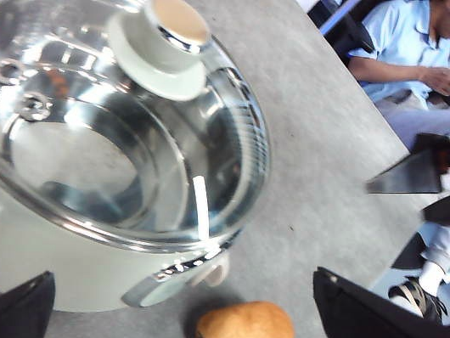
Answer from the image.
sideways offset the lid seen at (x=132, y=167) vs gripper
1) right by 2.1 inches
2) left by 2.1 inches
2

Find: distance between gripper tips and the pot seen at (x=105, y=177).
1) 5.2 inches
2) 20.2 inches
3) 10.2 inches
3

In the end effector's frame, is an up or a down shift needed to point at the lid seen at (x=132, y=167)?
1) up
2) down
2

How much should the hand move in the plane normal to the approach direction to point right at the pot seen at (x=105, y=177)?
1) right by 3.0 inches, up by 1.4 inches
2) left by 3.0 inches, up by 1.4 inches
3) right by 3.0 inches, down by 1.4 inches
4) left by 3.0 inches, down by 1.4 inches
4

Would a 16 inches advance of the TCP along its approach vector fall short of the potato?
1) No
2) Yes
1

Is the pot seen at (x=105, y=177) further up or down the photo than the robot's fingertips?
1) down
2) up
2

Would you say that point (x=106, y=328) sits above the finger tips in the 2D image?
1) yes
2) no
2

